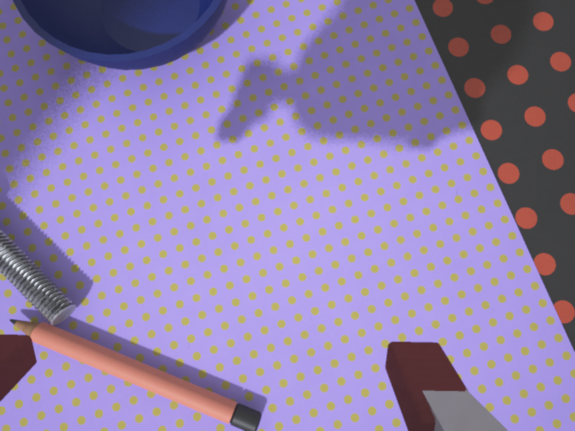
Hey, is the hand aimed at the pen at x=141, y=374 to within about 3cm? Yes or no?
no
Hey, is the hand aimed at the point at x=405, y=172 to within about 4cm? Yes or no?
no
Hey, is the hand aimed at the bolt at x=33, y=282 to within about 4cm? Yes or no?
no
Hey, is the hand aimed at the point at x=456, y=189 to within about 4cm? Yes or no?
no
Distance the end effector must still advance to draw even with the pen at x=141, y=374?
2.5in
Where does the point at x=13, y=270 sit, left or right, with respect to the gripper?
left
